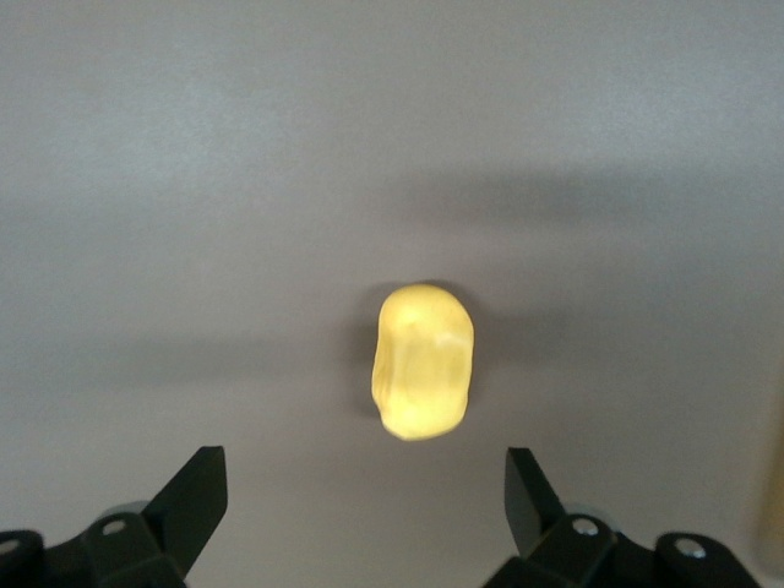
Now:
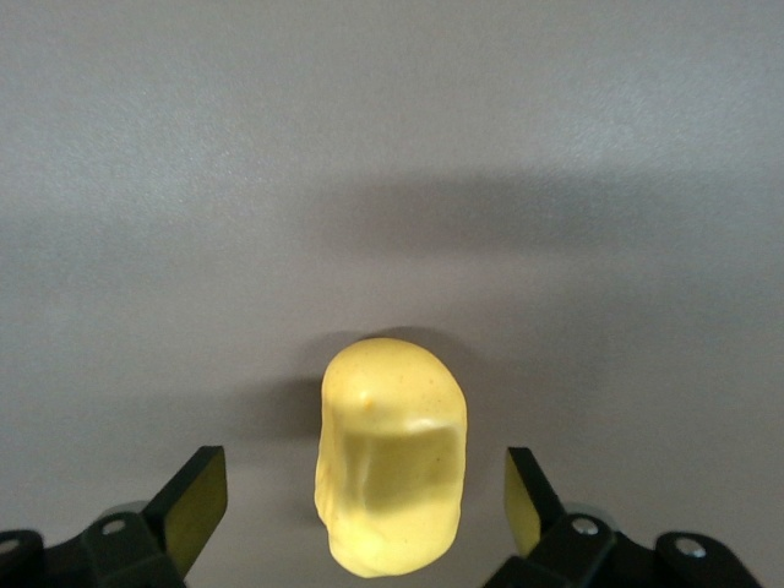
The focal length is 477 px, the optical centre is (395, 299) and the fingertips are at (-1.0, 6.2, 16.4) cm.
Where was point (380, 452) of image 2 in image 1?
[417, 354]
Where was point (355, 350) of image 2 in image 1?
[403, 291]
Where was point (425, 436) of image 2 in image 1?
[446, 346]
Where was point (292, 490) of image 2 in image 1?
[353, 391]
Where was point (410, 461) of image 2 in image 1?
[437, 360]
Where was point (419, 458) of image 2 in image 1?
[442, 359]
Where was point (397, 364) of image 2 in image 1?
[430, 300]
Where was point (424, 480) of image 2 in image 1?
[445, 373]
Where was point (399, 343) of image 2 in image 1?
[432, 287]
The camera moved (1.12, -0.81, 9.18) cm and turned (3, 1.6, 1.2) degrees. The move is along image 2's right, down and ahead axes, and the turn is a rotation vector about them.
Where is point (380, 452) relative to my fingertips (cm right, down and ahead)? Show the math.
Match in image 1: (417, 354)
Lens distortion: small
Without the rotation = (417, 354) rotated by (-3, -1.6, -1.2) degrees = (405, 379)
Disparity in y = 379 - 452 = -73 px
Pixels from centre = 379 - 299 = 80 px
Depth = (focal length * move down - pixels from centre * move ahead) / disparity = (477 * (-0.81) - 80 * 9.18) / (-73) = (-386.37 - 734.4) / (-73) = -1120.77 / (-73) = 15.4 cm
Right of the camera = (x - centre x) * depth / focal length = (380 - 395) * 15.4 / 477 = -0.5 cm
Down from the camera = (y - centre y) * depth / focal length = (452 - 299) * 15.4 / 477 = 4.9 cm
From the fingertips = (right, down, depth) - fingertips = (-0.5, 4.9, 15.4) - (-1.0, 6.2, 16.4) = (0.5, -1.3, -1.0) cm
If I closed now, would that point be between the fingertips? maybe
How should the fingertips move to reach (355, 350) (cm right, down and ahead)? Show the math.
Match in image 1: (403, 291)
Lens distortion: small
Without the rotation = (403, 291) rotated by (-3, -1.6, -1.2) degrees = (390, 316)
Disparity in x = 390 - 355 = 35 px
Pixels from centre = 390 - 395 = -5 px
Depth = (focal length * move right - pixels from centre * move ahead) / disparity = (477 * 1.12 - (-5) * 9.18) / 35 = (534.24 - (-45.9)) / 35 = 580.14 / 35 = 16.6 cm
Right of the camera = (x - centre x) * depth / focal length = (355 - 395) * 16.6 / 477 = -1.4 cm
Down from the camera = (y - centre y) * depth / focal length = (350 - 299) * 16.6 / 477 = 1.8 cm
From the fingertips = (right, down, depth) - fingertips = (-1.4, 1.8, 16.6) - (-1.0, 6.2, 16.4) = (-0.4, -4.4, 0.2) cm
If I closed now, would that point be between the fingertips? no
